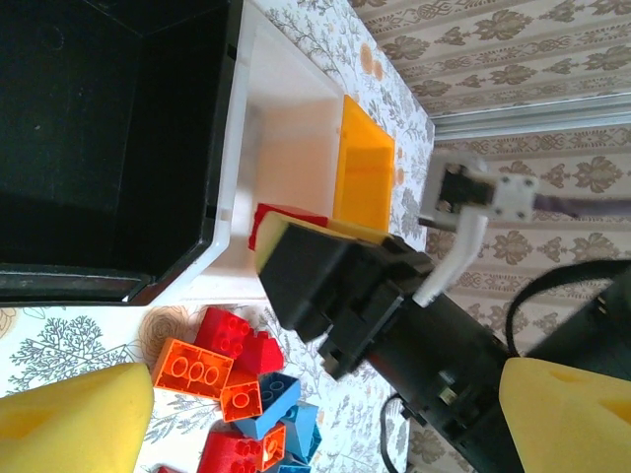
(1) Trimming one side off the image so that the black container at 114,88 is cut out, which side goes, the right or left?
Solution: Left.
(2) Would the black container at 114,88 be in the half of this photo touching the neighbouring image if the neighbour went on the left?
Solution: Yes.
